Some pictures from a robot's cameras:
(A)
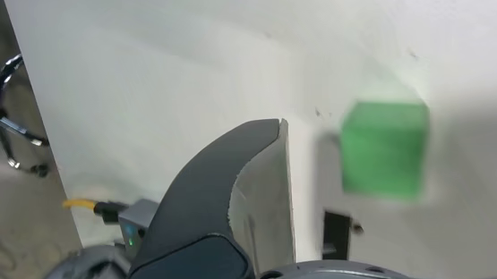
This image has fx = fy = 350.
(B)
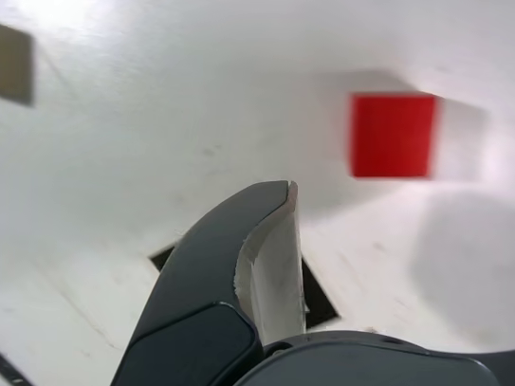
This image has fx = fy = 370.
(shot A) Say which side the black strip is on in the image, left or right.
Right.
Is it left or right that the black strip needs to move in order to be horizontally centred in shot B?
Right.
